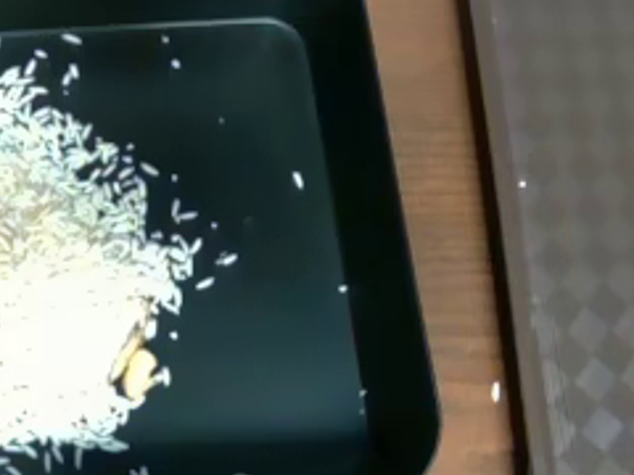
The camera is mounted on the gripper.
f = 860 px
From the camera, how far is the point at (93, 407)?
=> 273 mm.
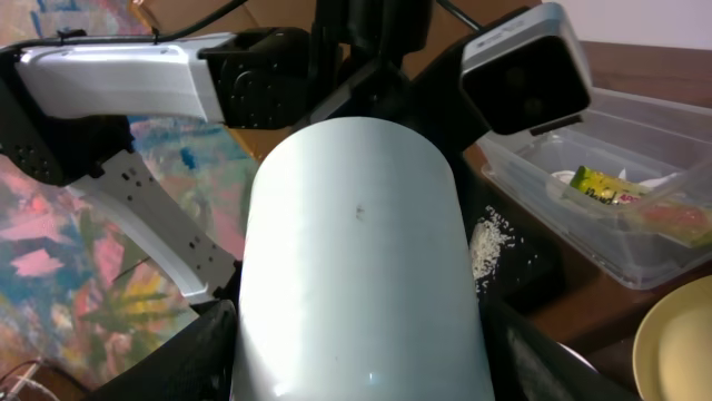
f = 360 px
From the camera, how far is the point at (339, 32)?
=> 227 mm.
